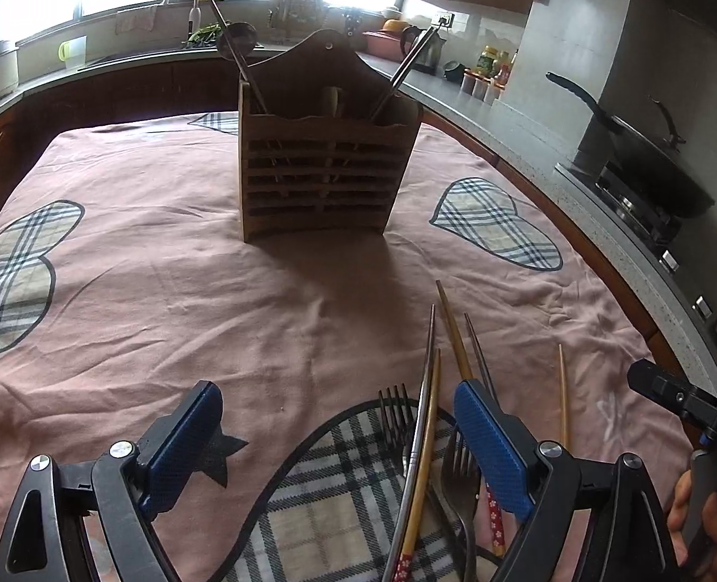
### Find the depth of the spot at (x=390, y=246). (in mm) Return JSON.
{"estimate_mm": 316}

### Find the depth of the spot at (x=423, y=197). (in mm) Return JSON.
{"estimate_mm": 407}

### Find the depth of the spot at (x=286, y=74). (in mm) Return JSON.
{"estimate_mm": 230}

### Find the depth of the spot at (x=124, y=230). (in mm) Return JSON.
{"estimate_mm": 245}

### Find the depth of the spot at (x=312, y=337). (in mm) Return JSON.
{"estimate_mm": 221}

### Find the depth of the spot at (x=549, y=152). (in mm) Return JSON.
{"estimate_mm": 665}

